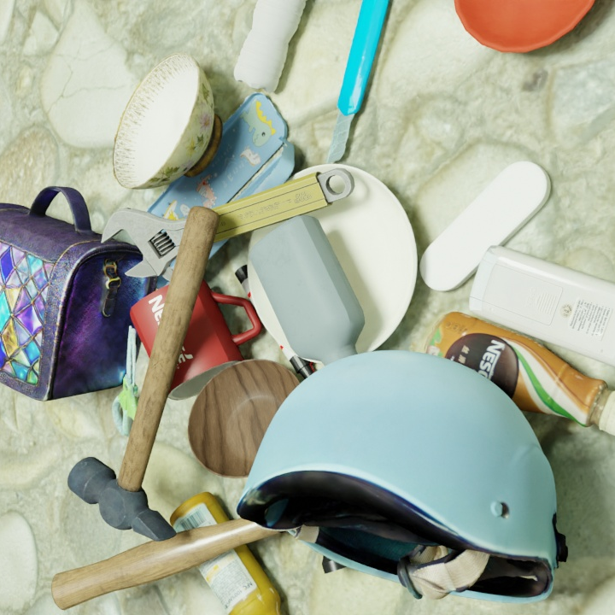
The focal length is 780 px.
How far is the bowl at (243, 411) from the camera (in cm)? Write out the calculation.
Opposite edges: (268, 360), (207, 469)
Real span across the view ≈ 11.8 cm
Span in the image = √((268 - 207)² + (469 - 360)²) = 125 px
Distance from the camera = focal length × real span / span in the image = 780 × 11.8 / 125 = 73.6 cm
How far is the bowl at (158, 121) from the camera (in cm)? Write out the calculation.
Opposite edges: (192, 57), (127, 188)
Real span across the view ≈ 14.8 cm
Span in the image = √((192 - 127)² + (188 - 57)²) = 146 px
Distance from the camera = focal length × real span / span in the image = 780 × 14.8 / 146 = 79.1 cm
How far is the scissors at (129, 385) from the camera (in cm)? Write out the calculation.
Opposite edges: (137, 332), (116, 428)
Real span across the view ≈ 10.7 cm
Span in the image = √((137 - 116)² + (428 - 332)²) = 98 px
Distance from the camera = focal length × real span / span in the image = 780 × 10.7 / 98 = 85.2 cm
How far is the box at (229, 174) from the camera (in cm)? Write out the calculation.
Opposite edges: (270, 98), (164, 217)
Real span across the view ≈ 16.3 cm
Span in the image = √((270 - 164)² + (217 - 98)²) = 159 px
Distance from the camera = focal length × real span / span in the image = 780 × 16.3 / 159 = 80.0 cm
